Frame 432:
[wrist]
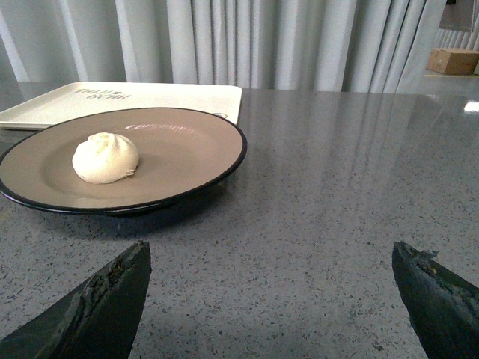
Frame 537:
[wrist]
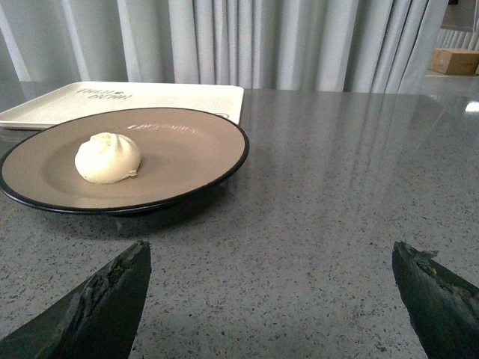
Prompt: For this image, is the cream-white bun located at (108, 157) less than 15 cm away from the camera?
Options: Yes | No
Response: No

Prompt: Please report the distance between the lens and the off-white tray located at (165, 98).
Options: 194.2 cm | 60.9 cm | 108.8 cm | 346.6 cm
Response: 60.9 cm

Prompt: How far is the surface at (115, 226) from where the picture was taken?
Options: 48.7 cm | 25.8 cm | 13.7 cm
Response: 25.8 cm

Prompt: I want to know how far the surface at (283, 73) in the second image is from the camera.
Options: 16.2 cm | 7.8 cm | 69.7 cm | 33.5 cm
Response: 69.7 cm

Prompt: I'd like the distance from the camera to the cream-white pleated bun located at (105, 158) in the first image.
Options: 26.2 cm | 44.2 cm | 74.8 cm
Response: 26.2 cm

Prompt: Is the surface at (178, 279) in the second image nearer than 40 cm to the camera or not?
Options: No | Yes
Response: Yes

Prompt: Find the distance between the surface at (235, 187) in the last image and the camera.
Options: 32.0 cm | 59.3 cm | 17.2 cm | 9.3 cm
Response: 32.0 cm

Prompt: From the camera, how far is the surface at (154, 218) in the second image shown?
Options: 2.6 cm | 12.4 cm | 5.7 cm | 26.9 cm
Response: 26.9 cm

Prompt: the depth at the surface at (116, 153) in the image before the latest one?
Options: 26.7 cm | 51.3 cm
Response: 26.7 cm

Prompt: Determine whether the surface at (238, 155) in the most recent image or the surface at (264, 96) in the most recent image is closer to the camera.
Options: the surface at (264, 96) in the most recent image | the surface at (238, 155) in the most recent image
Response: the surface at (238, 155) in the most recent image

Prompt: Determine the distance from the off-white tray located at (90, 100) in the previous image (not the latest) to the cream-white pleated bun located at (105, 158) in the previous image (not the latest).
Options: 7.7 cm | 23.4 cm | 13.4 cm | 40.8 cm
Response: 40.8 cm

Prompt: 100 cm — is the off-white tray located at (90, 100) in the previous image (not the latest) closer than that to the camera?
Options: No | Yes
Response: Yes

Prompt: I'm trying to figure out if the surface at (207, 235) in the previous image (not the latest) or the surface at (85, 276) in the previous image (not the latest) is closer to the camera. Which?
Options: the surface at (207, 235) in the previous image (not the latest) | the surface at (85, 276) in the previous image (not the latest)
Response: the surface at (85, 276) in the previous image (not the latest)

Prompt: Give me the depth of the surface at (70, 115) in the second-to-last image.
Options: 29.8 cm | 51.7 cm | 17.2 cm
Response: 51.7 cm

